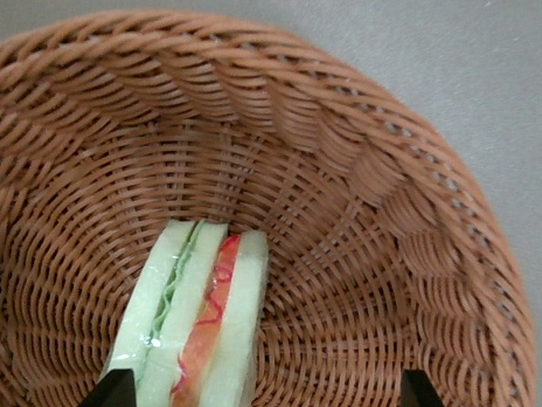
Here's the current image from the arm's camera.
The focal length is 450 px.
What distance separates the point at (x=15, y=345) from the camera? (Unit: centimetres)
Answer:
24.9 cm, roughly.
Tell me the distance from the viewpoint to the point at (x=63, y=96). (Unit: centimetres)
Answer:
Roughly 18.9 cm.
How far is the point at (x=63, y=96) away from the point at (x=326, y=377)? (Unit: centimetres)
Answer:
approx 17.3 cm
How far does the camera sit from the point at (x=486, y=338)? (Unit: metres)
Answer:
Looks like 0.167 m.
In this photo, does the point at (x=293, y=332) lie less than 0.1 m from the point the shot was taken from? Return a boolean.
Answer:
false
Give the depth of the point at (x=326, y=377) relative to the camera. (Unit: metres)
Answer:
I'd say 0.222 m.
